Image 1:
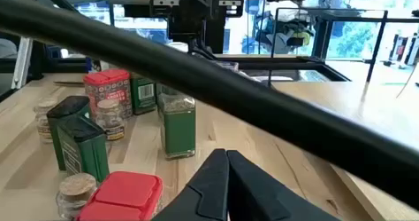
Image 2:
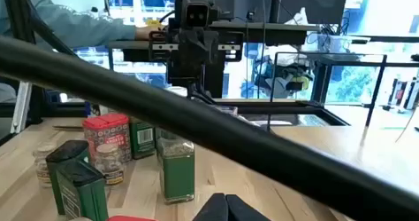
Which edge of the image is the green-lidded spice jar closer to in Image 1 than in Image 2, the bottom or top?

Top.

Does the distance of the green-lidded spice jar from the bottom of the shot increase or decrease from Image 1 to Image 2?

Decrease.

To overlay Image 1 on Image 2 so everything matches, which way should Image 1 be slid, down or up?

Down.

